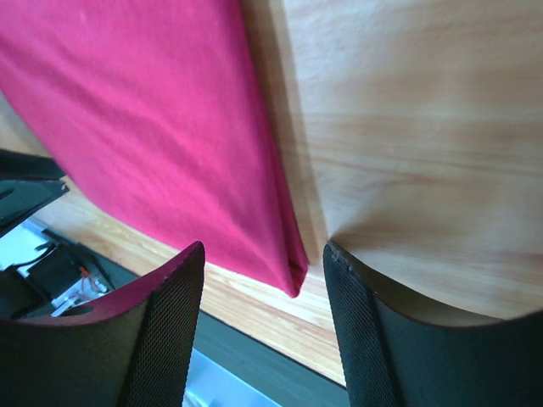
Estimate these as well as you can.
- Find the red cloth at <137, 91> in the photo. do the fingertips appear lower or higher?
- lower
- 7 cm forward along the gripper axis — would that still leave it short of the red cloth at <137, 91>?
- no
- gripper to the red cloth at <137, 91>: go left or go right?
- left
